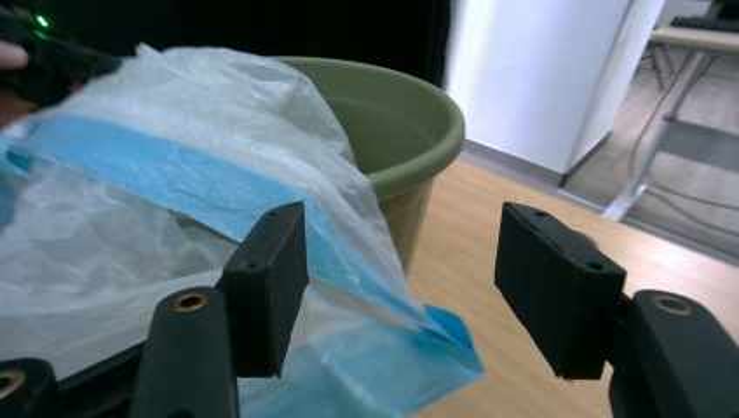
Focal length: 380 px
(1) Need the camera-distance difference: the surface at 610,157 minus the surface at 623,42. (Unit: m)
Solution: 0.54 m
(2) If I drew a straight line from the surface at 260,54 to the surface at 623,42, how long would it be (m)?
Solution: 1.47 m
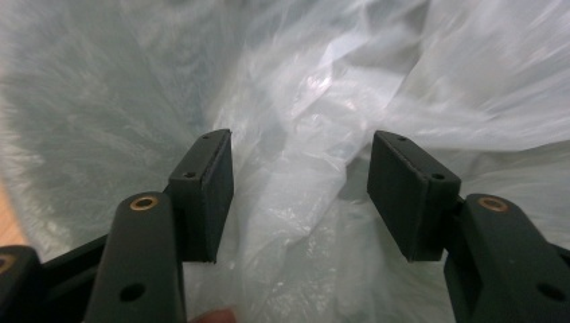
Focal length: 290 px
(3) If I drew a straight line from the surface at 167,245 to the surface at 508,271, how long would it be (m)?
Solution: 0.07 m
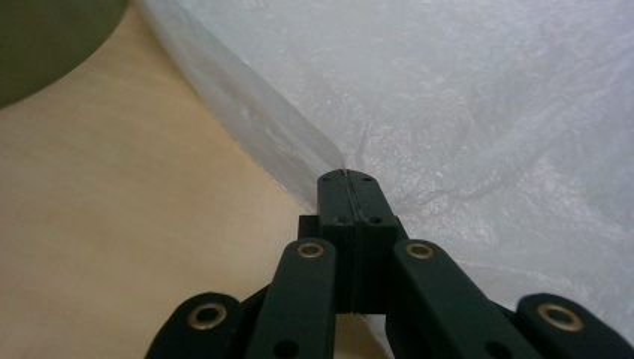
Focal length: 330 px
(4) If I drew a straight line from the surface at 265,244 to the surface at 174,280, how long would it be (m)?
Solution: 0.03 m
